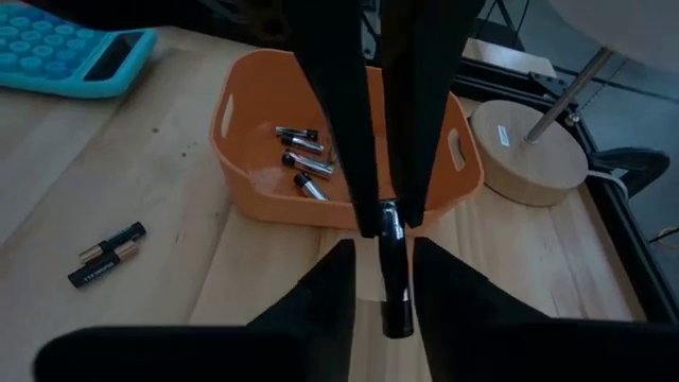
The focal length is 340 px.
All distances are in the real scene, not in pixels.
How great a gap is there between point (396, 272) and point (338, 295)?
0.040 metres

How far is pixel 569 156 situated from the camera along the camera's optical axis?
383mm

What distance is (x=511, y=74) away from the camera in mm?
498

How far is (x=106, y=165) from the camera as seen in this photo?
0.291 metres

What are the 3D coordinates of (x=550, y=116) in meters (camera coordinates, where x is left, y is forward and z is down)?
(-0.217, 0.356, -0.080)

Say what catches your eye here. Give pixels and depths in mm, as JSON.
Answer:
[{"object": "battery", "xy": [389, 215], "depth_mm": 105}]

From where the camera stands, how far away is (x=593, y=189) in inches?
15.74

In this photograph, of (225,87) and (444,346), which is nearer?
(444,346)

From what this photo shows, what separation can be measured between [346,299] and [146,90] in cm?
36.7

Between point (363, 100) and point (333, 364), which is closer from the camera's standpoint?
point (333, 364)

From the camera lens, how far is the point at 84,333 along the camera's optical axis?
3.6 cm

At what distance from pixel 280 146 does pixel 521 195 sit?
25.3 cm

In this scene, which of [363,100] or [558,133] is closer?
[363,100]

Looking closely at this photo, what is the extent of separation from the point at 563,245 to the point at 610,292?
5.5 cm

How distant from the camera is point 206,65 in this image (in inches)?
15.70

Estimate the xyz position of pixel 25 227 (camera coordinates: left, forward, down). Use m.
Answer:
(0.228, 0.246, 0.025)

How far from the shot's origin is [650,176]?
1.372 ft

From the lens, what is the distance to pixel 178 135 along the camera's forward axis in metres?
0.327
